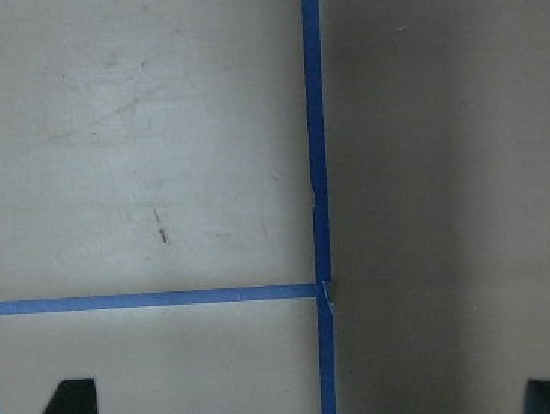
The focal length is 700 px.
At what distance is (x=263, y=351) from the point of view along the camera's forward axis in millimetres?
486

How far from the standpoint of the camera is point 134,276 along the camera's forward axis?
466mm

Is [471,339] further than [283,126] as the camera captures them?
Yes

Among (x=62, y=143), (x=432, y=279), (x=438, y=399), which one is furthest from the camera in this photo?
(x=438, y=399)

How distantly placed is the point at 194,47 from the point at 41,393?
0.888ft

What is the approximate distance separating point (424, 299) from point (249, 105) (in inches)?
6.86

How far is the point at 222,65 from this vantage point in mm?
416

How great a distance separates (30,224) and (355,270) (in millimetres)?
215

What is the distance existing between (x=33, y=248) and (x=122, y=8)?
0.169 metres

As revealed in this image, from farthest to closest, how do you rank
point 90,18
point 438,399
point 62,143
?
point 438,399 → point 62,143 → point 90,18

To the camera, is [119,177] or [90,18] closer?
[90,18]

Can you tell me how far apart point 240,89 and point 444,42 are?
0.406ft

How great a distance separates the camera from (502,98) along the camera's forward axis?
1.395 ft

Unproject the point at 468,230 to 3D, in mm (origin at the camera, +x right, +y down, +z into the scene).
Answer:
(123, 15, 455)

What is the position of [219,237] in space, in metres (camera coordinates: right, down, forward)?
(-0.036, 0.020, 0.456)

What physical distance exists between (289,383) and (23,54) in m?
0.280

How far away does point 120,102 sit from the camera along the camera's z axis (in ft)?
1.389

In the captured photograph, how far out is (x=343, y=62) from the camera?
1.367 feet

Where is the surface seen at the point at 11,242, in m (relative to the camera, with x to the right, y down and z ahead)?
(-0.174, 0.023, 0.457)

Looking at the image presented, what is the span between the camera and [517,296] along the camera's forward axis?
1.546 feet

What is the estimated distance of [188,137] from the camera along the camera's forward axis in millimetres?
432

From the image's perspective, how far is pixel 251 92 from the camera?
42.2 centimetres
